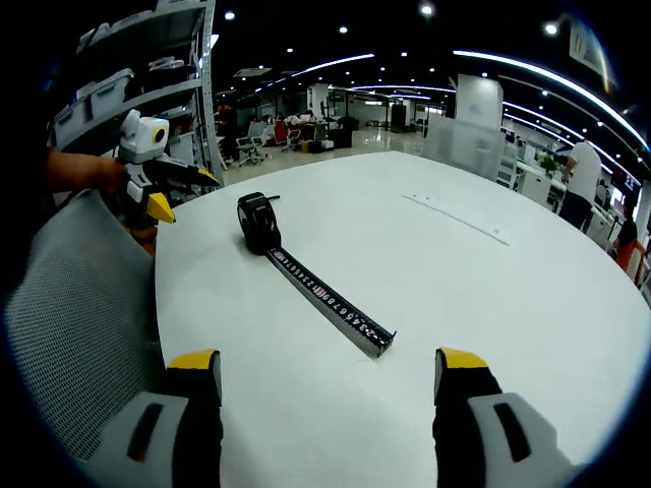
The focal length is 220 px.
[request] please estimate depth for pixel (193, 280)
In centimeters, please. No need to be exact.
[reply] Estimated at 28 centimeters.
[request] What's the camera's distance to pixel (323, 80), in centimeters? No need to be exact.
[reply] Looks like 486 centimeters.
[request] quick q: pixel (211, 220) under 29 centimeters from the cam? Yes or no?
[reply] no
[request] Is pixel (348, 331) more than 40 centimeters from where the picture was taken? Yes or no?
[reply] no
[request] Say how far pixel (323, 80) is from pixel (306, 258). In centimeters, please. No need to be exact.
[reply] Roughly 675 centimeters.
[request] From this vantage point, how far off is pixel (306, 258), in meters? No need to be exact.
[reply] 0.32 meters, roughly.
